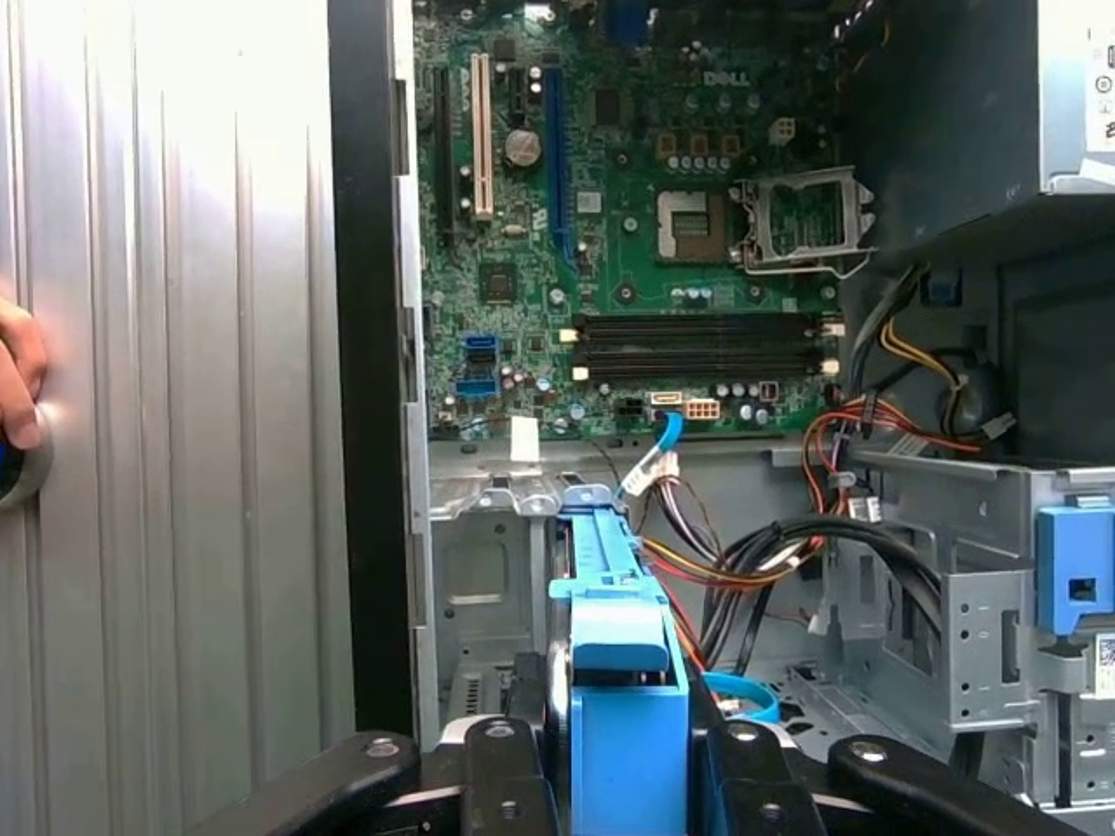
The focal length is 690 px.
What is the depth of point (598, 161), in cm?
38.5
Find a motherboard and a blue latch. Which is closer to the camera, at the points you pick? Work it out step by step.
Motherboard: at (680, 227), depth ~ 38.9 cm
Blue latch: at (1072, 566), depth ~ 25.0 cm
Compare the depths: 25.0 < 38.9
Closer to the camera: blue latch
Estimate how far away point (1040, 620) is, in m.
0.255
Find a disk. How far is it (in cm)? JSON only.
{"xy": [619, 653], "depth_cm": 11.7}
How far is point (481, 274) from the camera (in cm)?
38.0
